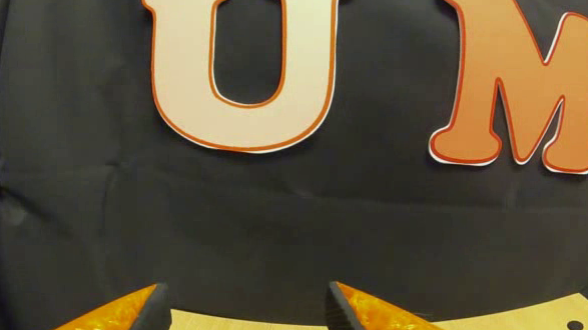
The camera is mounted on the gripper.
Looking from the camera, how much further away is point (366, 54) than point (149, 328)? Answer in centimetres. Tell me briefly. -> 30.0 cm more distance.
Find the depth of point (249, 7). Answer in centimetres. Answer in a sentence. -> It's roughly 42.8 cm from the lens.
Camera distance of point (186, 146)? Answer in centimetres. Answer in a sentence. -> I'd estimate 47.1 cm.
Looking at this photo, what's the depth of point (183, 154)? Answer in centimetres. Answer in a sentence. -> It's roughly 47.4 cm from the lens.
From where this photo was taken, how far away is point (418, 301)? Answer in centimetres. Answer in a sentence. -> It's roughly 48.5 cm from the lens.
